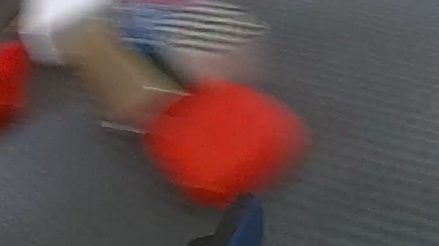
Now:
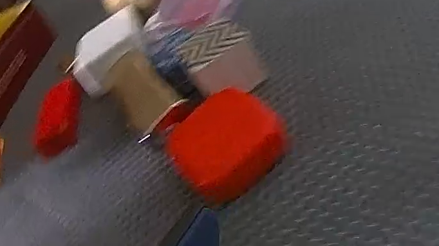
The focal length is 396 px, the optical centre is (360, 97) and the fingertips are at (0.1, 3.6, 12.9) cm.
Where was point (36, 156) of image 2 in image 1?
out of view
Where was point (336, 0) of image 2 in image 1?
[331, 1]
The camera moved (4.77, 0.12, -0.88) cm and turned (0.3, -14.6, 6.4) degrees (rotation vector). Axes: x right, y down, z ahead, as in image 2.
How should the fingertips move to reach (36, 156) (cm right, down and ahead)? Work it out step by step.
Match in image 1: out of view, so can't triangulate
Depth by eye ≈ 20.6 cm
Right of the camera ≈ -22.9 cm
Down from the camera ≈ 4.2 cm
Offset = (right, down, depth) - fingertips = (-22.9, 4.2, 20.6) - (0.1, 3.6, 12.9) = (-23.0, 0.6, 7.7) cm
Between the fingers? no
